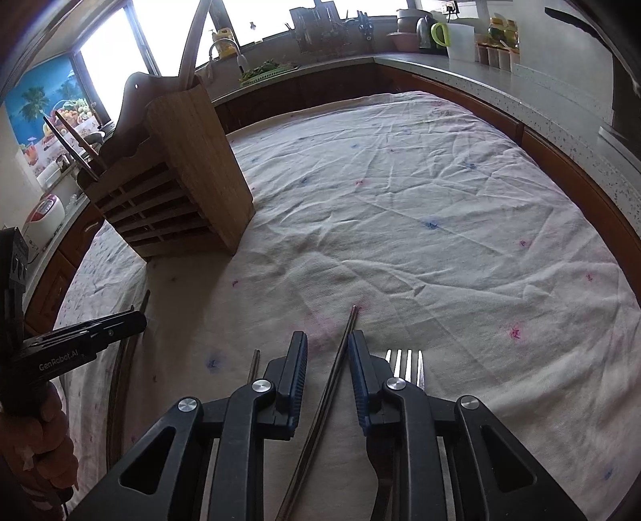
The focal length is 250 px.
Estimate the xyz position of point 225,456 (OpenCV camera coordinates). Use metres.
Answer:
(-0.024, 0.044, 0.044)

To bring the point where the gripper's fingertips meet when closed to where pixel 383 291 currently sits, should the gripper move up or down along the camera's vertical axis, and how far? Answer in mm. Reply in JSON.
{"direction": "up", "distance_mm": 27}

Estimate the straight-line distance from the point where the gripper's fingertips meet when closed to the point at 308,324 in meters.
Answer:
0.017

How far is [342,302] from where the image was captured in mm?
142

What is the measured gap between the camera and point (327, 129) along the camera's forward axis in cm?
31.1

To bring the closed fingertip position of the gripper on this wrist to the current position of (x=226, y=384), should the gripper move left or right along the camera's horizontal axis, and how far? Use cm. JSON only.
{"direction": "left", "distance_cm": 5.9}

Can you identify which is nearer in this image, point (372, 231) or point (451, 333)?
point (451, 333)

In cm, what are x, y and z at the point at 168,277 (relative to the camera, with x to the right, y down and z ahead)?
(-14.8, 0.2, 19.9)

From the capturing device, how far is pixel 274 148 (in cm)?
30.9

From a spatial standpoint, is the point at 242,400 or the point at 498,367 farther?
the point at 498,367

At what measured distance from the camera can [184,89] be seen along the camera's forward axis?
118mm

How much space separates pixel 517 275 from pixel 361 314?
10.3 cm

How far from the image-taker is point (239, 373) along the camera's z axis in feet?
0.426

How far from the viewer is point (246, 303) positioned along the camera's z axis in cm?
15.9

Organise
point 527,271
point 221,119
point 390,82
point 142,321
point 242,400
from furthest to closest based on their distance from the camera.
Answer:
point 221,119
point 390,82
point 142,321
point 527,271
point 242,400

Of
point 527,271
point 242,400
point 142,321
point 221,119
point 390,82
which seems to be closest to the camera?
point 242,400

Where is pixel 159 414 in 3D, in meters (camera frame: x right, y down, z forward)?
(-0.114, 0.095, 0.120)

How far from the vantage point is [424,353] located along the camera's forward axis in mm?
113

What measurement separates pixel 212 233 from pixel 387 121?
0.916ft

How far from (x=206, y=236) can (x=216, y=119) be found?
97 mm

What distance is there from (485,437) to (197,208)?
0.651ft

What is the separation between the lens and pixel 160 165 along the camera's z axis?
0.406ft

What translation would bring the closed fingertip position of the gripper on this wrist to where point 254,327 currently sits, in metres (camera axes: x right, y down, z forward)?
(-0.045, -0.004, 0.017)

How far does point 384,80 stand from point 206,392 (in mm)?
1104

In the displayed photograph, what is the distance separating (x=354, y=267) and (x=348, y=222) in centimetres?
4.4

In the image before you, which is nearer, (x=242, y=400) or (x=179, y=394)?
(x=242, y=400)

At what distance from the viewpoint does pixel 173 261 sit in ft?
0.694
